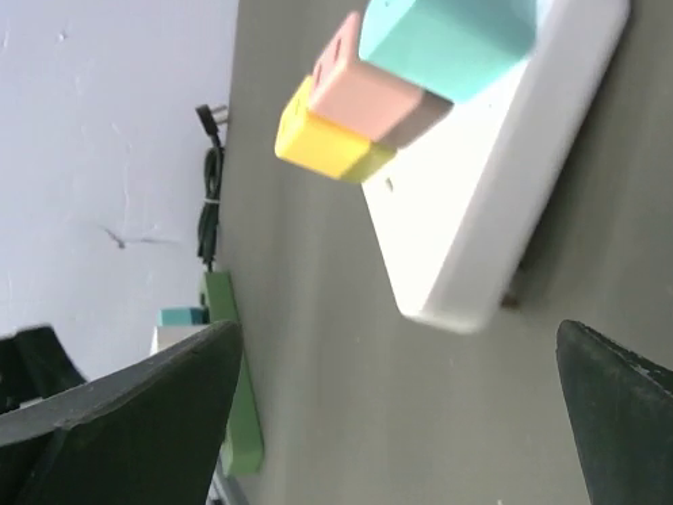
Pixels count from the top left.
fingertips → the teal plug at (x=448, y=25): 92 mm.
distance from fingertips to the yellow plug at (x=313, y=144): 114 mm.
